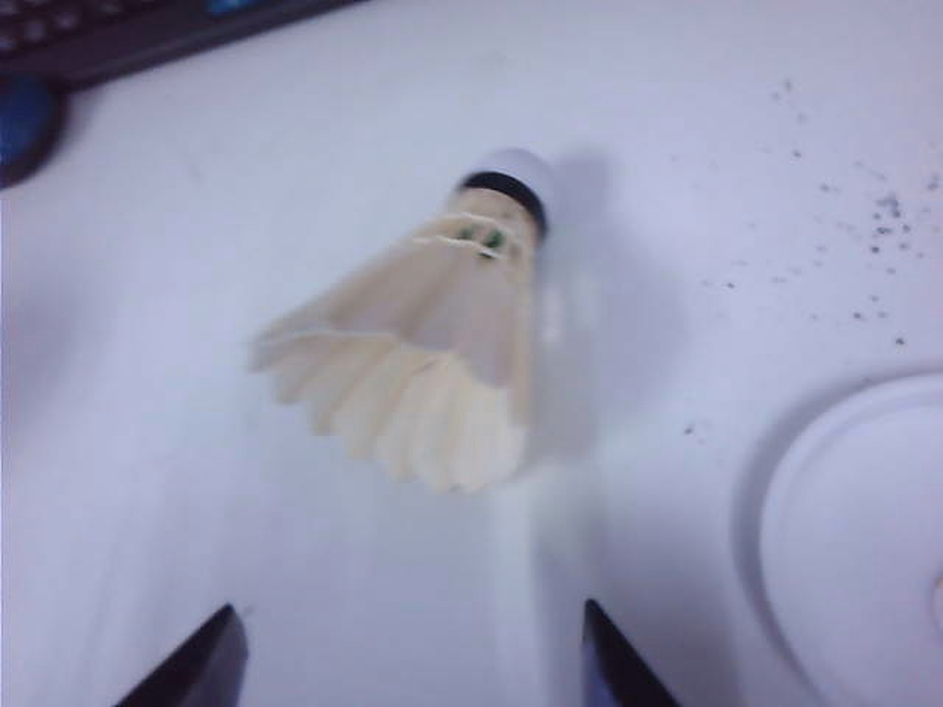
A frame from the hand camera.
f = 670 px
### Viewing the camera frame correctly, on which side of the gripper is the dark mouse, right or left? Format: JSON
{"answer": "left"}

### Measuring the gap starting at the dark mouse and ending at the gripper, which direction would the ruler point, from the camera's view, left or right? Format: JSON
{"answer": "right"}

